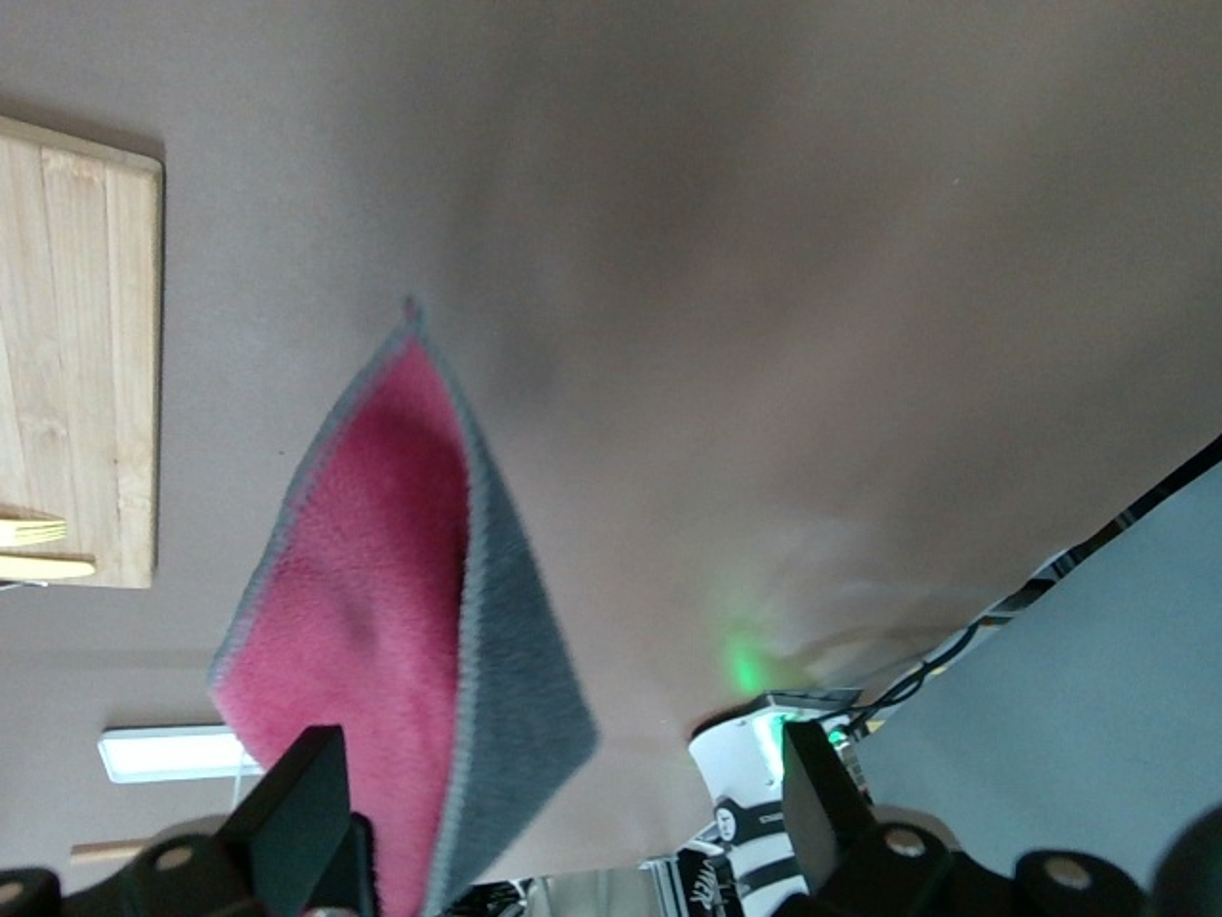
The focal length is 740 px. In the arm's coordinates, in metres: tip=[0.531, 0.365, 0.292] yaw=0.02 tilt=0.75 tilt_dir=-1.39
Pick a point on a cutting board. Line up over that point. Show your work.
Cutting board: pixel (79, 199)
Going straight down, the gripper lands at: (491, 135)
Error right in the image ≈ -0.182 m
Error up in the image ≈ -0.003 m
Image right, in the arm's axes = (cos(yaw), sin(yaw)) = (cos(0.02), sin(0.02)) = (1.000, 0.020)
Image up, in the arm's axes = (-sin(yaw), cos(yaw)) = (-0.020, 1.000)
Move = error right * image right + error up * image up = -0.182 * (1.000, 0.020) + (-0.003) * (-0.020, 1.000) = (-0.182, -0.007) m
Goal = tip + move = (0.531, 0.365) + (-0.182, -0.007) = (0.349, 0.358) m
Distance to move = sqrt((-0.182)^2 + (-0.007)^2) = 0.182 m
Lined up before the move (within 0.02 m)? 0.182 >= 0.02, so no
